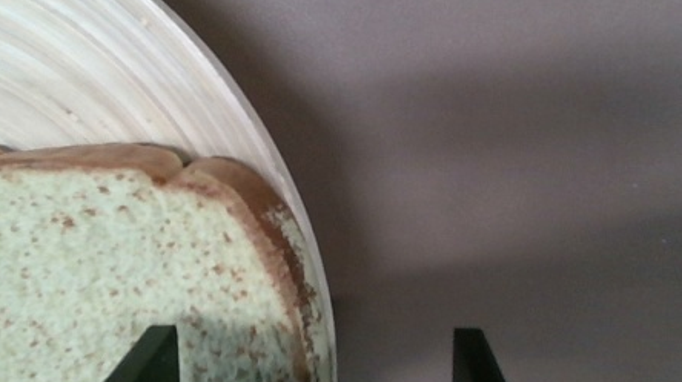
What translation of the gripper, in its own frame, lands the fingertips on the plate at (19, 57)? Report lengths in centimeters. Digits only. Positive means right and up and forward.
-9.2, 8.1, 2.5
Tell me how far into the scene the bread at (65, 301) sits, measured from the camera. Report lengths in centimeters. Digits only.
17.0
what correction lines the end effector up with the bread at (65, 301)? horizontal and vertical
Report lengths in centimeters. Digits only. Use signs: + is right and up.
-7.4, 1.1
